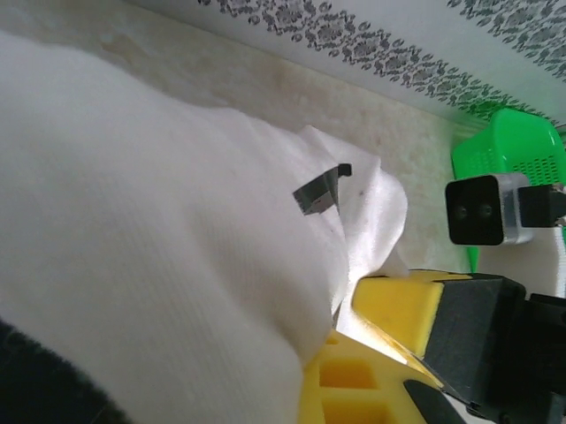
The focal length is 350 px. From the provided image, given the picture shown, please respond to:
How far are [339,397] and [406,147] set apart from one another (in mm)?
572

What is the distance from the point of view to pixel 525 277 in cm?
19.0

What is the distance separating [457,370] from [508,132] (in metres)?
0.655

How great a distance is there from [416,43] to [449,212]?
31.9 centimetres

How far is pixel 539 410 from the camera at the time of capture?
0.479 feet

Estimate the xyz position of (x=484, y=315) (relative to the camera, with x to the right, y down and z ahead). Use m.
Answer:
(0.098, 0.048, 0.163)

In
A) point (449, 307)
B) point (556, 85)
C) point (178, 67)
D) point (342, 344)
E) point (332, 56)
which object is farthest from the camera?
point (556, 85)

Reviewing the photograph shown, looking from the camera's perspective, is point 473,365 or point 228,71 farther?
point 228,71

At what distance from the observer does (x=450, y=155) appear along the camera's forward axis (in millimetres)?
638

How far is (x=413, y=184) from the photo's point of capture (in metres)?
0.568

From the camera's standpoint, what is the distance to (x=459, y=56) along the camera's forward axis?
0.472m

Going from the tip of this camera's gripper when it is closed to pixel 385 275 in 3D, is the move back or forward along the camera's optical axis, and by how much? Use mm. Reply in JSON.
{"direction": "forward", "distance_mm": 78}

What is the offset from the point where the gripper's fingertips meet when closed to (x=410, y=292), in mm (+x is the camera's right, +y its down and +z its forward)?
(60, 1, 63)

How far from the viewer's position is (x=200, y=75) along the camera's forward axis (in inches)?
15.64

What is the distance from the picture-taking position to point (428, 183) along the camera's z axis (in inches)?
23.19

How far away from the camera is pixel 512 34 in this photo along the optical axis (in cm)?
43.1

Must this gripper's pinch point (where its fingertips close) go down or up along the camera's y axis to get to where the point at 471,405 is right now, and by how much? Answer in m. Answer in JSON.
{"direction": "down", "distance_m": 0.058}

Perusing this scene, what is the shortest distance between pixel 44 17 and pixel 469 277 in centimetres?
40.9

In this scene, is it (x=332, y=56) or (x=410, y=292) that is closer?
(x=410, y=292)

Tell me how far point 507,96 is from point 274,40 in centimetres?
41.6

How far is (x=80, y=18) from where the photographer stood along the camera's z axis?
339mm

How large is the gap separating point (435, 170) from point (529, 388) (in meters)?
0.506

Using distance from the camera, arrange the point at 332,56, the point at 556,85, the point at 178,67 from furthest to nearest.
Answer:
the point at 556,85 → the point at 332,56 → the point at 178,67

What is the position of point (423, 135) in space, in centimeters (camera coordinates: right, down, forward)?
(25.4, -13.8, 60.3)

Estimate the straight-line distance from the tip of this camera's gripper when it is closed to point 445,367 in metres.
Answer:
0.101

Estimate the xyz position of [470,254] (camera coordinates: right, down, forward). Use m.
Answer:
(0.346, 0.071, 0.616)

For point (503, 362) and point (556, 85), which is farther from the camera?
point (556, 85)
